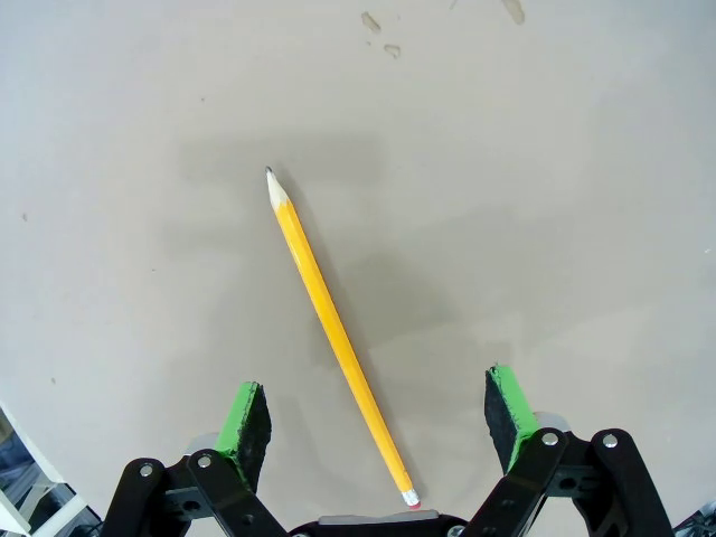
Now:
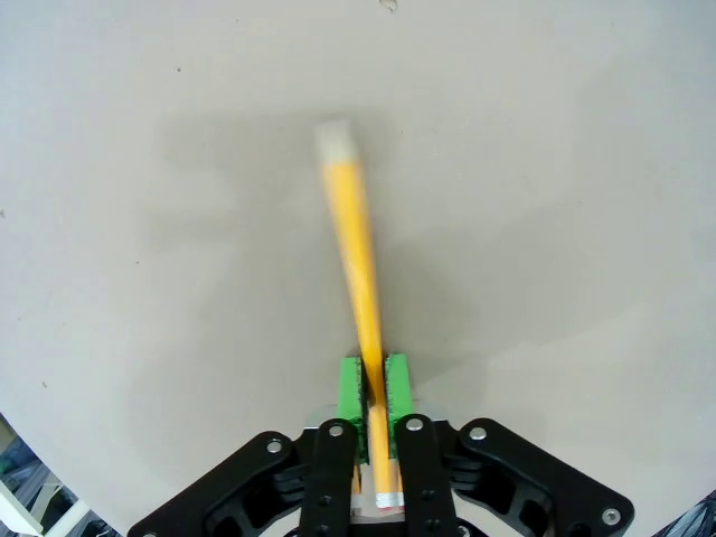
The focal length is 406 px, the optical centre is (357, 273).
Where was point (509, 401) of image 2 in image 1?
hidden
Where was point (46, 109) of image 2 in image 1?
[67, 120]
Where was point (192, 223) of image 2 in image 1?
[201, 231]
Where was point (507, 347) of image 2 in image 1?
[486, 352]
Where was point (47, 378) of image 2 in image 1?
[53, 374]
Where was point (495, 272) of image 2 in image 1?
[474, 282]
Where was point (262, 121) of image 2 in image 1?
[267, 141]
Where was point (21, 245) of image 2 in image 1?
[37, 246]
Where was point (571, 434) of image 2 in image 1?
hidden
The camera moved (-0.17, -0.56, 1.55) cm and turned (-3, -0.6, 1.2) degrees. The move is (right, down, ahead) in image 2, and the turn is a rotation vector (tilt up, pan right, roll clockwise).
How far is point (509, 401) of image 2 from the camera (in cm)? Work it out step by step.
Same point in image 1: hidden, so can't triangulate
Depth ≈ 16.4 cm
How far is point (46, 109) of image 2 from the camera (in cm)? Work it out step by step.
Same point in image 1: (67, 120)
Lens distortion: too large to triangulate
Depth ≈ 12.5 cm
